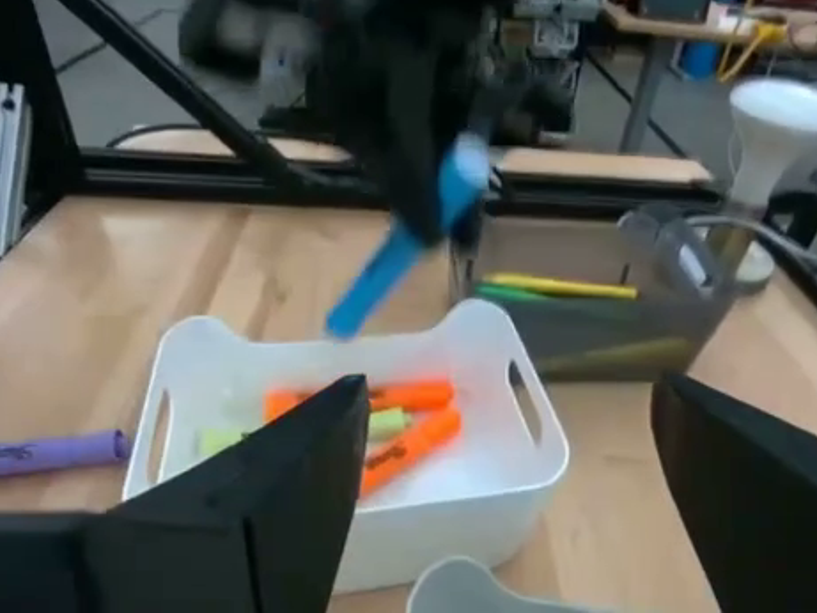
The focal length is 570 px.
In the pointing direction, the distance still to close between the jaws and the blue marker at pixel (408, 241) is 124 mm.
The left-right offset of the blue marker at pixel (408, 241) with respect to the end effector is 27 mm to the left.
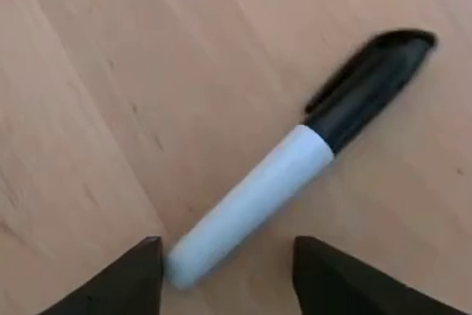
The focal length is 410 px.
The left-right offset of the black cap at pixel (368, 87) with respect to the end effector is 32 mm to the right.
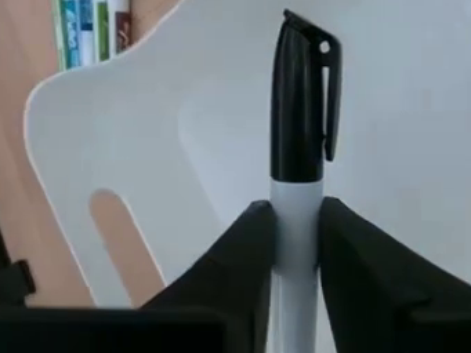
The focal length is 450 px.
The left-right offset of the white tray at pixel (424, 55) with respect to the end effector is 57 mm to the right.
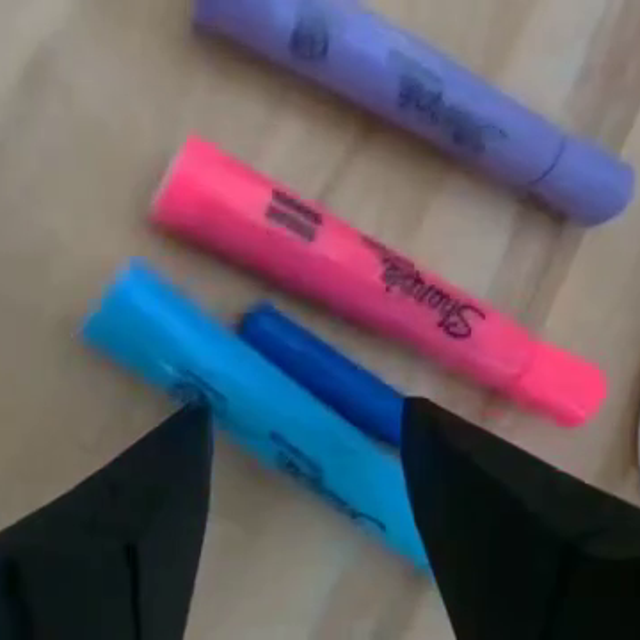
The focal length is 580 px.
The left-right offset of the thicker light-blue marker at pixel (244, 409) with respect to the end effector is 11 mm to the left.
